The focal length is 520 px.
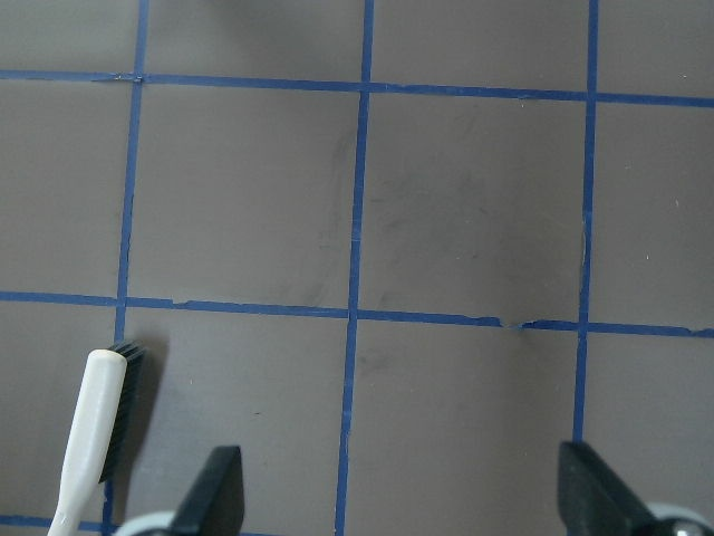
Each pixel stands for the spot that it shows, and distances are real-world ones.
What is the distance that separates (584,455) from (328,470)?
1.446 feet

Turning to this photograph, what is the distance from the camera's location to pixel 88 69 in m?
0.547

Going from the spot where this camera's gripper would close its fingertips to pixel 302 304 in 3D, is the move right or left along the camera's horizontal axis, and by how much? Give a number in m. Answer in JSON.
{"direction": "left", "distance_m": 0.074}

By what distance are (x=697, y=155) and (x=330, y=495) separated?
51.6 cm

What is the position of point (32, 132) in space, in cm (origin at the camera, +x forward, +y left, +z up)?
(54.6, 35.2, 14.1)

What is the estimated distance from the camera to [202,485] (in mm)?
121

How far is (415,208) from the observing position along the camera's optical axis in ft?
1.758

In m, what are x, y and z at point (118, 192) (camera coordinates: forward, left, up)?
(0.543, 0.258, 0.076)

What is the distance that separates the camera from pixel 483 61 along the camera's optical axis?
1.762 ft

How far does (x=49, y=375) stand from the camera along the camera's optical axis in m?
0.543

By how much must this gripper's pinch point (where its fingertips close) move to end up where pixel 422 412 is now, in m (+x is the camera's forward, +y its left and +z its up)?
(0.372, -0.050, -0.092)

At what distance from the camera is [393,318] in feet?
1.753

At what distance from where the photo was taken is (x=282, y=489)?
1.750 ft

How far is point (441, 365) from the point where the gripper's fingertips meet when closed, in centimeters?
38.1

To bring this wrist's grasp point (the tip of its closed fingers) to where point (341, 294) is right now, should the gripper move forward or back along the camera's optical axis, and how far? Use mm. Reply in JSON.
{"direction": "forward", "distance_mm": 377}

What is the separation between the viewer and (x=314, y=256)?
0.538 meters

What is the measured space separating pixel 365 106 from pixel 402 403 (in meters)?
0.311

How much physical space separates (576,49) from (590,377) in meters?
0.340

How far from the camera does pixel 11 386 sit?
21.43 inches

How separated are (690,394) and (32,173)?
28.41 inches

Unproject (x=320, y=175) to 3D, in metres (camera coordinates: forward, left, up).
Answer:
(0.539, 0.045, 0.093)

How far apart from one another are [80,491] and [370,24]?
0.544 metres
